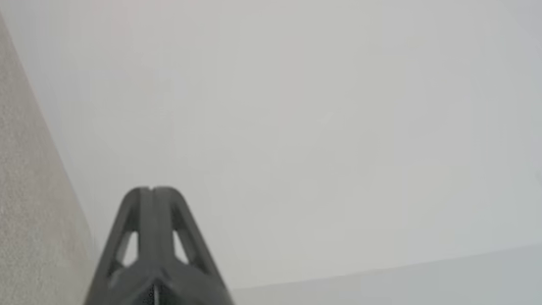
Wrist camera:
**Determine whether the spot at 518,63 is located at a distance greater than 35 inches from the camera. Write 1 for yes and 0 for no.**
0

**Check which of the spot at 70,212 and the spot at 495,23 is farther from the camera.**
the spot at 495,23

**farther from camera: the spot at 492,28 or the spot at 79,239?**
the spot at 492,28

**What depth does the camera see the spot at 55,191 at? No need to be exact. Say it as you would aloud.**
fifteen inches

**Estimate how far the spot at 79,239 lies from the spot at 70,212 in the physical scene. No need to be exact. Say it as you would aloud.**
one inch

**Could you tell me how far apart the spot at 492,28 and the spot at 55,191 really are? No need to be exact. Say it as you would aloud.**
nineteen inches

